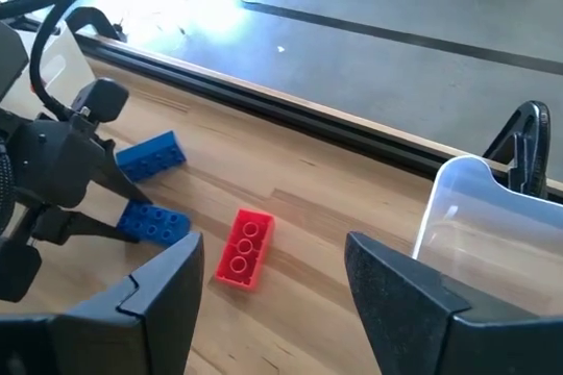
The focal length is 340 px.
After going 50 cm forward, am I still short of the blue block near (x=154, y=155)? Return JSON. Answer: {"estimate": false}
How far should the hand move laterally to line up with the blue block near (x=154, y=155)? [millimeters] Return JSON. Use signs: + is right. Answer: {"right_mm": -106}
